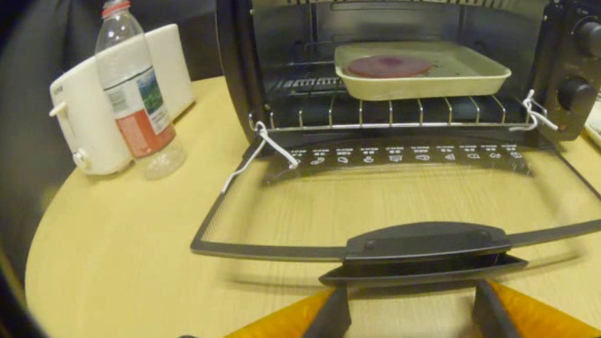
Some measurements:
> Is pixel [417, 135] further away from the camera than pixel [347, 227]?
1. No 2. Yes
2
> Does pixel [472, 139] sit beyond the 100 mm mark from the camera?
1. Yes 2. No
1
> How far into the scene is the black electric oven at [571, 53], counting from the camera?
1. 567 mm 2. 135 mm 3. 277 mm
2
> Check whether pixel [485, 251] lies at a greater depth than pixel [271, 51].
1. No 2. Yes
1
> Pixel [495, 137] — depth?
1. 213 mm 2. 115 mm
1
